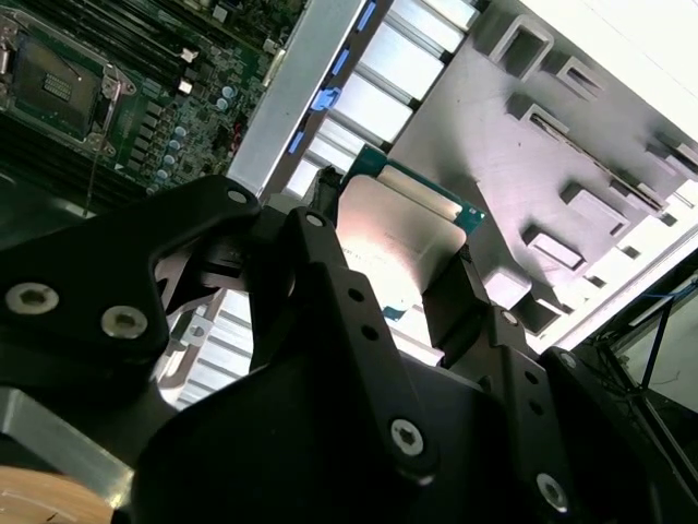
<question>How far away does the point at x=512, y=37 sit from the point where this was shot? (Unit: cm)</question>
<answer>28.3cm</answer>
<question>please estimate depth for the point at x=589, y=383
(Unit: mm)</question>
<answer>106mm</answer>
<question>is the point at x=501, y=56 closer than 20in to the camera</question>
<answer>yes</answer>
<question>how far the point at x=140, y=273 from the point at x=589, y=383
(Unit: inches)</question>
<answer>4.1in</answer>
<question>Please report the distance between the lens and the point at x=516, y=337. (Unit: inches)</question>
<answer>4.5in</answer>
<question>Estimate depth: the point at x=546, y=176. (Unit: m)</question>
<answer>0.349m</answer>
